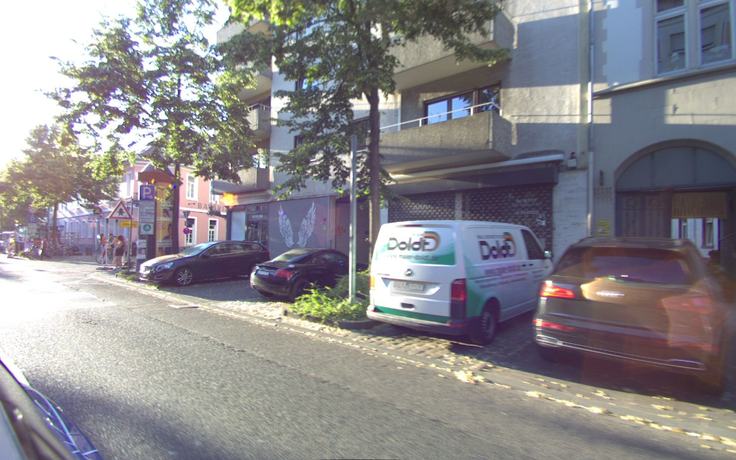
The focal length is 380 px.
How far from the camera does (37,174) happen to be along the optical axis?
31.2 metres

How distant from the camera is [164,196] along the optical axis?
17.4 metres

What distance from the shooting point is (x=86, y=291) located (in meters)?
11.6

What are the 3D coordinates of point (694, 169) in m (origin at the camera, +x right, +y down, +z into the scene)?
(7.85, -1.36, 9.04)

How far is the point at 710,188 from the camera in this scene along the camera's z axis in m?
9.89

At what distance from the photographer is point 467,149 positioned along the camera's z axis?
11.1 meters

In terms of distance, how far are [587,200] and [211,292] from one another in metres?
10.9

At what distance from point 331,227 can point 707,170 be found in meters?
12.5

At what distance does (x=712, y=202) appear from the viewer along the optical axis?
18462mm

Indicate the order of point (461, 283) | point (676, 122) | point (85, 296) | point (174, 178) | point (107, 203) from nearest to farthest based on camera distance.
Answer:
1. point (461, 283)
2. point (676, 122)
3. point (85, 296)
4. point (174, 178)
5. point (107, 203)

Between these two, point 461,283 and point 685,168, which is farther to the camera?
point 685,168

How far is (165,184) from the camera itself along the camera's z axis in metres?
17.4

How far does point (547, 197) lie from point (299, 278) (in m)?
7.25

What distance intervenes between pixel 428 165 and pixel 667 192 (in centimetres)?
659

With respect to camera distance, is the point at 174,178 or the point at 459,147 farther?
the point at 174,178

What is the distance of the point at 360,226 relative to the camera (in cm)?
1883

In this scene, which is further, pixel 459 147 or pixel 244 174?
pixel 244 174

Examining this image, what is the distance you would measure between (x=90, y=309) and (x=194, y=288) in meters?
3.93

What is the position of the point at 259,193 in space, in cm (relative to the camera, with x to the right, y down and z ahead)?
(-547, -185, 2028)

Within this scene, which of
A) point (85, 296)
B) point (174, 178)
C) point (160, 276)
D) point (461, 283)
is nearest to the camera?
point (461, 283)

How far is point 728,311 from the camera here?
364 centimetres

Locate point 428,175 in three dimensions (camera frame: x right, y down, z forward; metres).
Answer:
(2.31, -1.80, 13.38)

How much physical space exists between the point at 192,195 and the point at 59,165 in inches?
404
